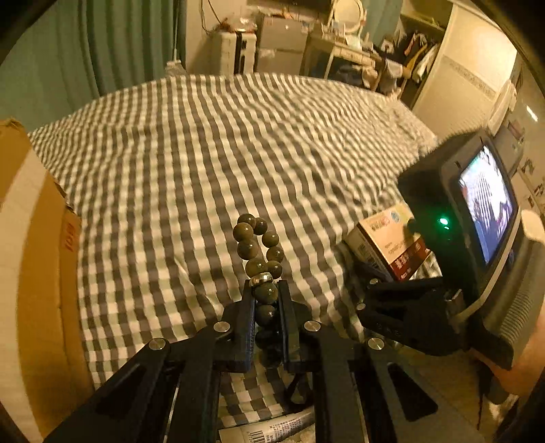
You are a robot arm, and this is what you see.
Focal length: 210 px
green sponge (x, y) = No green sponge in view
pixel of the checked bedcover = (204, 153)
